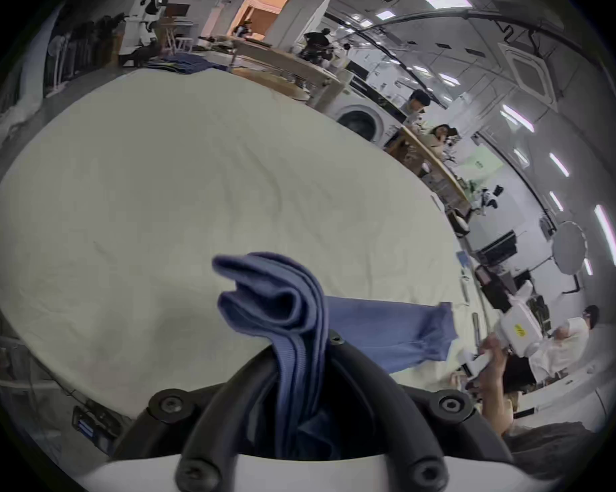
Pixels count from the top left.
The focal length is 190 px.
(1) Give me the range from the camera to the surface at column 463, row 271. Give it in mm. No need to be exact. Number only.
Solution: 769
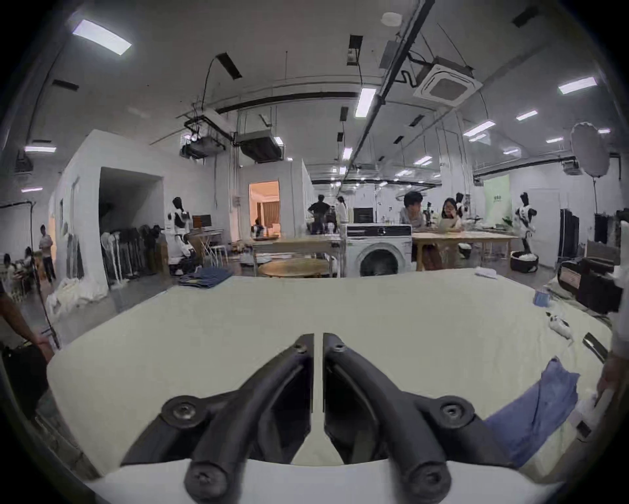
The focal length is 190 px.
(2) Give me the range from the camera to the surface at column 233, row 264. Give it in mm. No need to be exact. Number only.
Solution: 4108
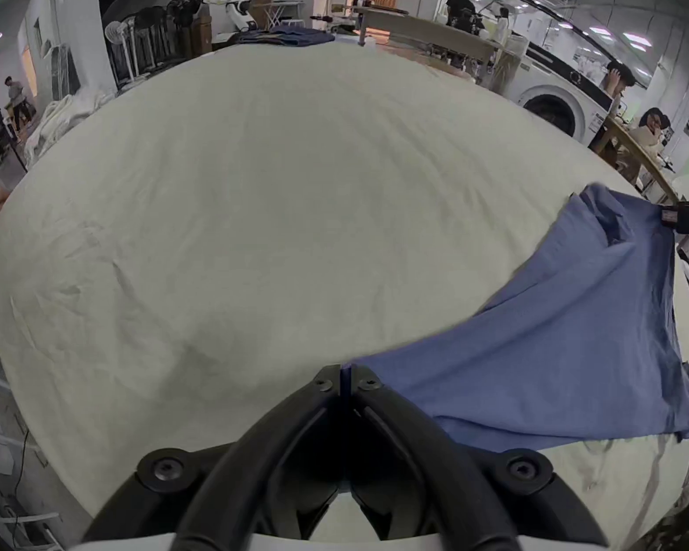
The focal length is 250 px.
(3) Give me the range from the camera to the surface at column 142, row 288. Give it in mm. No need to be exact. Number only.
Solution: 141
